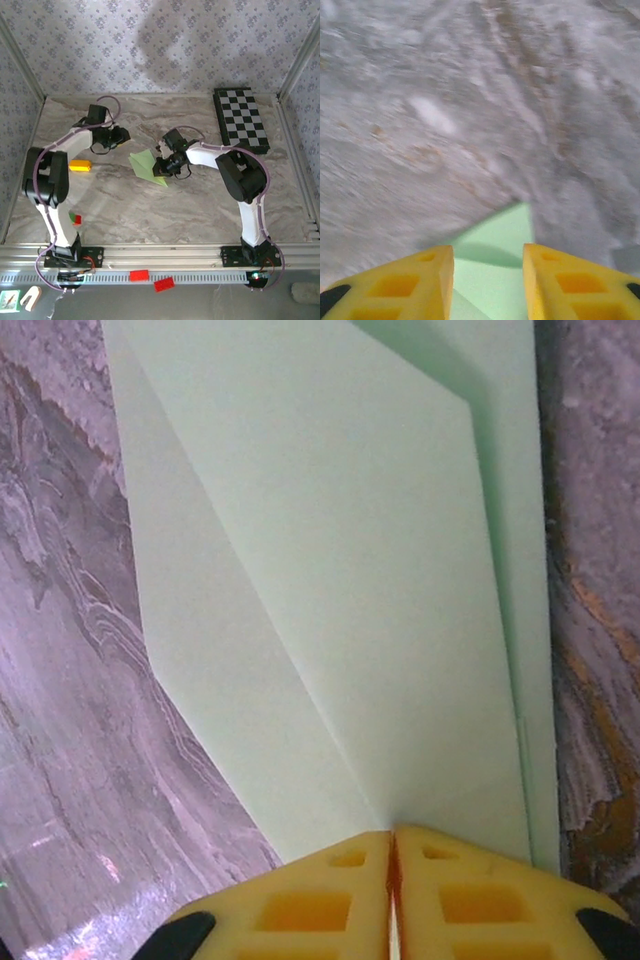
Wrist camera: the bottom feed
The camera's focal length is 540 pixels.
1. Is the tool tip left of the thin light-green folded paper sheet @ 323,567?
No.
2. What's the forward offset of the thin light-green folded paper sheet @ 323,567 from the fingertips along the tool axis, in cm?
Approx. 1.4 cm.
